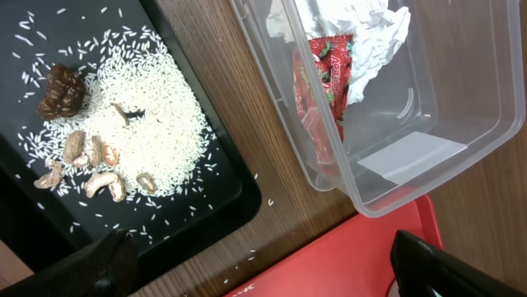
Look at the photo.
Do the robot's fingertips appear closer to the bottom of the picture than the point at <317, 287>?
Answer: no
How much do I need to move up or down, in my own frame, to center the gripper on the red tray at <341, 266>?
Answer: 21.7 cm down
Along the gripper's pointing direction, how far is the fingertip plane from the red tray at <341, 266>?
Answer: 17.3 cm
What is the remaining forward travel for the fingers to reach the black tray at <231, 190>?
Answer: 16.3 cm
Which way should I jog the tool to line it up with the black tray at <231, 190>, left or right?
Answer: left
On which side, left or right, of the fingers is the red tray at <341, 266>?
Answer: right
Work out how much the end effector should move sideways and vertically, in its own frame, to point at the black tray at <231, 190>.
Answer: 3.4 cm left, 9.1 cm down
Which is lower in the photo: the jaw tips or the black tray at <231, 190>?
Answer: the jaw tips
